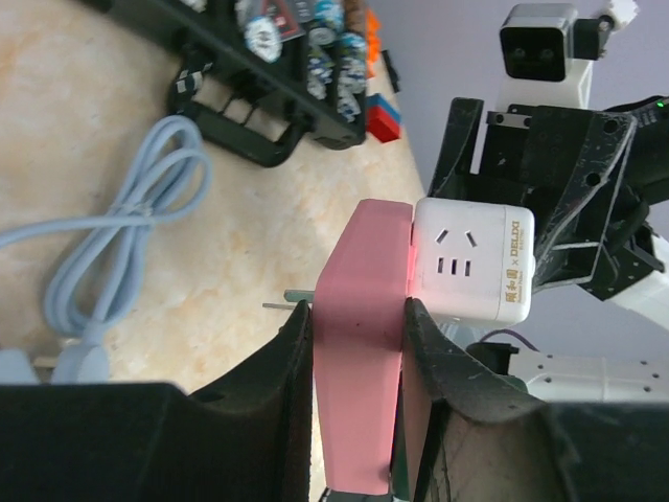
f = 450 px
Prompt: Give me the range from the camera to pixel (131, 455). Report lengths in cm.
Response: 3 cm from the camera.

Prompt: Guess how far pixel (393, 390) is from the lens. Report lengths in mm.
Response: About 153 mm from the camera.

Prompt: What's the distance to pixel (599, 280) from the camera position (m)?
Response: 0.36 m.

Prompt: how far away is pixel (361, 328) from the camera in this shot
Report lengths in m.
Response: Looks like 0.14 m.

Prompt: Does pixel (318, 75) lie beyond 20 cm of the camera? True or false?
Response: True.

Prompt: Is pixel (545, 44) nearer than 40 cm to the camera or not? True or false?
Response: True.

